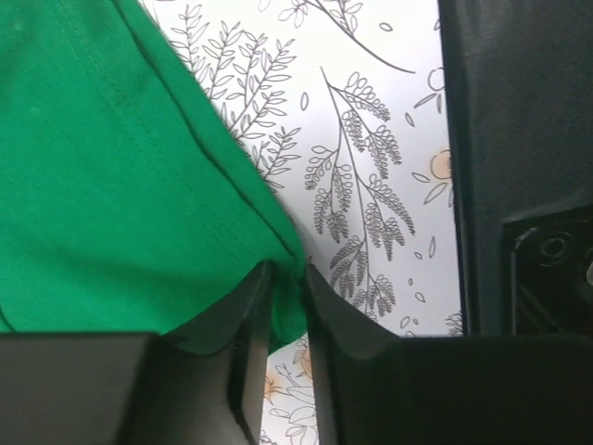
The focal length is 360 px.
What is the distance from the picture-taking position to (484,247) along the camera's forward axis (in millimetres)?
142

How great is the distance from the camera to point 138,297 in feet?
0.522

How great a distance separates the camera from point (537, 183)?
12.9 cm

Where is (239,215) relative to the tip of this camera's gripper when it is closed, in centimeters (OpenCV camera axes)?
(-1.8, -2.2, -0.9)

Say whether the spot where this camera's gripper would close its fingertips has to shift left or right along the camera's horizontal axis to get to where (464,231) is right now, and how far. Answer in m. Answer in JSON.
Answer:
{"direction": "right", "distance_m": 0.069}

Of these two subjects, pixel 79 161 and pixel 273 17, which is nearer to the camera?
pixel 273 17

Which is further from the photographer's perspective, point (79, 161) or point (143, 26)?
point (79, 161)

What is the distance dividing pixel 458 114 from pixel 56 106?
0.464 feet

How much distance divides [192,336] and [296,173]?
77 millimetres

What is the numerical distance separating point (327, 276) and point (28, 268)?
132 mm

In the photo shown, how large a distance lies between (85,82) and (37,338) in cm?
11.9

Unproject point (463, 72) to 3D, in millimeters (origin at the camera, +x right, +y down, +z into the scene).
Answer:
(56, -49, 116)

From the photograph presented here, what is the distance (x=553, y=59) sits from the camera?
4.43 inches

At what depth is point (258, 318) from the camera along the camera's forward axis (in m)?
0.088

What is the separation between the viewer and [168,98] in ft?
0.410

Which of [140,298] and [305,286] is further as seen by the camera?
[140,298]

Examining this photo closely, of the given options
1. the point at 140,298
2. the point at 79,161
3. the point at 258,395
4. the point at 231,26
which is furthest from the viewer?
the point at 140,298

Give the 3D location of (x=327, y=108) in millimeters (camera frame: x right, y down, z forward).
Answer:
(13, -40, 124)

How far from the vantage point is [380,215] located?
0.456ft

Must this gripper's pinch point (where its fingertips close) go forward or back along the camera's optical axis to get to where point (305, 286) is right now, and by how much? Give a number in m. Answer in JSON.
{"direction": "back", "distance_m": 0.024}

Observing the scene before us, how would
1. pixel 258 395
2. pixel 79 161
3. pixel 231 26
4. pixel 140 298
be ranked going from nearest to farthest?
1. pixel 258 395
2. pixel 231 26
3. pixel 79 161
4. pixel 140 298

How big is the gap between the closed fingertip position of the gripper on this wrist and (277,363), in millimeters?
55

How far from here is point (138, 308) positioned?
0.528 ft

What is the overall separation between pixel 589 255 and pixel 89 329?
211 mm

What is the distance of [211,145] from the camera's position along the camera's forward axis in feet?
0.431

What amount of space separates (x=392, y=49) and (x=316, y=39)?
0.024 metres

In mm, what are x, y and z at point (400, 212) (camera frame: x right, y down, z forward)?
(42, -5, 138)
